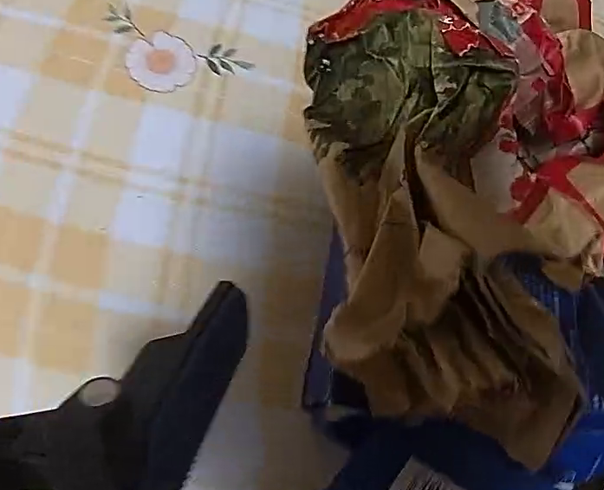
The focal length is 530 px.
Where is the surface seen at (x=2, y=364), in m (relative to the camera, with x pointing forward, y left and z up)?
(0.150, 0.098, -0.042)

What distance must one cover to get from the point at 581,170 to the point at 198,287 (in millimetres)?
127

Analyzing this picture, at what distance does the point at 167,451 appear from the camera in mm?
79

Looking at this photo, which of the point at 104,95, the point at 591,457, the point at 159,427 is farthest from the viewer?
the point at 104,95

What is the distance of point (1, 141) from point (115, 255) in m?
0.061

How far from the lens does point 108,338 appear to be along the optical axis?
166mm

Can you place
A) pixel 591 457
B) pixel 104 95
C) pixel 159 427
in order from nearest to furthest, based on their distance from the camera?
1. pixel 159 427
2. pixel 591 457
3. pixel 104 95

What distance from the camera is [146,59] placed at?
20.2 centimetres

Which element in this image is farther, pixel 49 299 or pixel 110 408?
pixel 49 299

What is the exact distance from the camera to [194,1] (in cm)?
21.9

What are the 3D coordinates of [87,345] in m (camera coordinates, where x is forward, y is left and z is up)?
(0.163, 0.070, -0.035)

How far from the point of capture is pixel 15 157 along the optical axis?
17.2cm

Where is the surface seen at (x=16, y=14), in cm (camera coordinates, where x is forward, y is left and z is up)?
(18.7, 12.6, 8.7)

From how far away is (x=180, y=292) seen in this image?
7.04 inches

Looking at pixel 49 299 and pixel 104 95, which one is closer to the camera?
pixel 49 299

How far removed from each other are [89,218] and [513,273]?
5.40 inches

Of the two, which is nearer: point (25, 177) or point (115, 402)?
point (115, 402)

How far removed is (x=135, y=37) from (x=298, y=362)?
0.143 m

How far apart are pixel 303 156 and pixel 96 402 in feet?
0.491

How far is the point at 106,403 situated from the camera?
0.259ft

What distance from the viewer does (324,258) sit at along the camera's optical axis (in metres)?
0.201

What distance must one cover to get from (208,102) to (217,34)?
0.036 metres

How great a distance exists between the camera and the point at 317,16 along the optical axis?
0.785 feet
